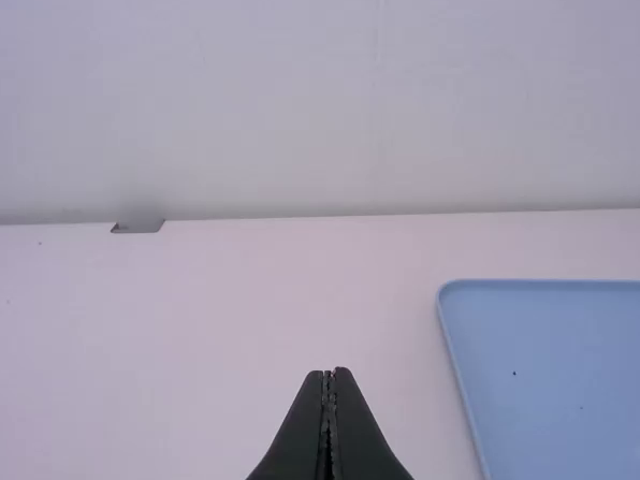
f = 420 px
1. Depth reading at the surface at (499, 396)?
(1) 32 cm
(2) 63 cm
1
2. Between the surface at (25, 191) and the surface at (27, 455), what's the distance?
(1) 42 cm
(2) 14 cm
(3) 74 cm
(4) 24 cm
1
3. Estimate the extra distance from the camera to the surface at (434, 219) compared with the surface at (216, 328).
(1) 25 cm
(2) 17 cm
2
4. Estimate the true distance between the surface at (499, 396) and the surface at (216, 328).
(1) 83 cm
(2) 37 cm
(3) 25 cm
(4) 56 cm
3
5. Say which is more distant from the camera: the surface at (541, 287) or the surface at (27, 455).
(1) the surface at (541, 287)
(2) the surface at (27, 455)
1
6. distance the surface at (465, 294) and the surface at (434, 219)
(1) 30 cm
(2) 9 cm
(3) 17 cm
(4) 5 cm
3
